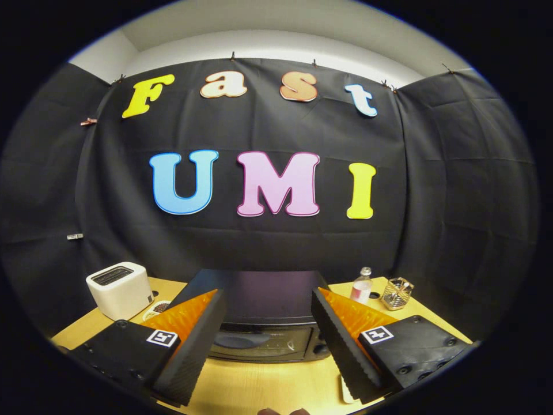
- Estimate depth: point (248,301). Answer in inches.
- about 12.3 in
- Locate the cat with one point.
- not in view
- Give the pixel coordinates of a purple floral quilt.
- no purple floral quilt in view
